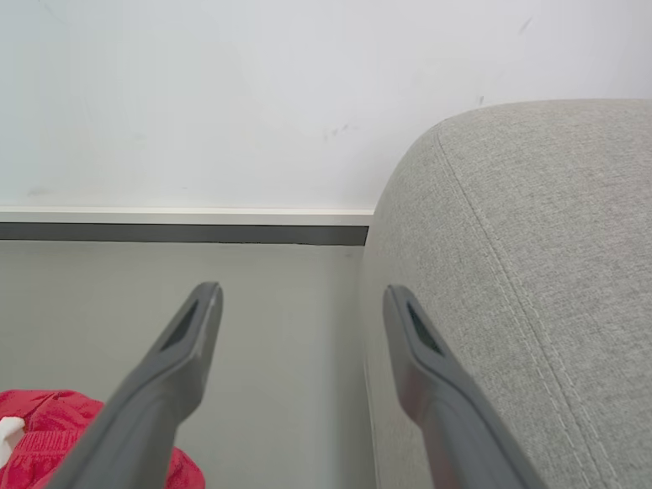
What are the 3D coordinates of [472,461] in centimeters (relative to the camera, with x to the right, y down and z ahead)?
(2.3, 3.4, 6.2)

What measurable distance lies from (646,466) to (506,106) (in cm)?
28.3

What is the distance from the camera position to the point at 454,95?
566mm

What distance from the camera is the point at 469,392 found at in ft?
0.24

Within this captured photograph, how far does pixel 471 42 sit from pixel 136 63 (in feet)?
1.40

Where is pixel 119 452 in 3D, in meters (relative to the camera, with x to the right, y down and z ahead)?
(-0.033, 0.033, 0.061)

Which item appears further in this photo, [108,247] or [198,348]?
[108,247]

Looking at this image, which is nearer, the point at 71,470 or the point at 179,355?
the point at 71,470

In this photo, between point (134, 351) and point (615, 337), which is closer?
point (615, 337)

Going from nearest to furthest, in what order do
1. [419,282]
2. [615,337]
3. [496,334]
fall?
[615,337]
[496,334]
[419,282]

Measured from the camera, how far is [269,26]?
1.677 ft

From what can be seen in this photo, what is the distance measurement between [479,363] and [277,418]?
1.144 ft

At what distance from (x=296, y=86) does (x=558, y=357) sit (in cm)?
48.6

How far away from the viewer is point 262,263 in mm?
684

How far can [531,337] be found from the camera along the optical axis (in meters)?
0.17

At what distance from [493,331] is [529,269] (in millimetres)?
35

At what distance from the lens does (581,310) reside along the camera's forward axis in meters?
0.17

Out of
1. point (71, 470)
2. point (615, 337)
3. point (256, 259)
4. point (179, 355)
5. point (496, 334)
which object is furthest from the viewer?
point (256, 259)

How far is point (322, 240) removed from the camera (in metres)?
0.71

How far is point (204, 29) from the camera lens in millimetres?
511

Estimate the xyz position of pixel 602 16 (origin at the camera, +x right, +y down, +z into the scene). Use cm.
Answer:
(33.2, -27.4, 50.6)

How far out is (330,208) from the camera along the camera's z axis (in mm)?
676

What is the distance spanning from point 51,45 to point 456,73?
52.4 cm
